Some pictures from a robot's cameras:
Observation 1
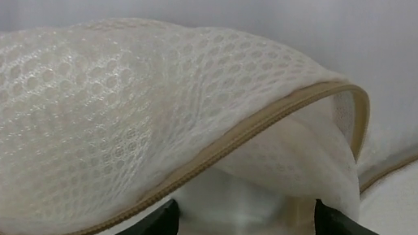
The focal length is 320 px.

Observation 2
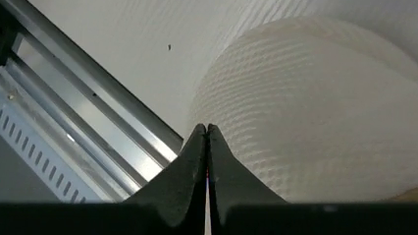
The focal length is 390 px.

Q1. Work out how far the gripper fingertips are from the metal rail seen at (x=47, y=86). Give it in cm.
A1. 26.4 centimeters.

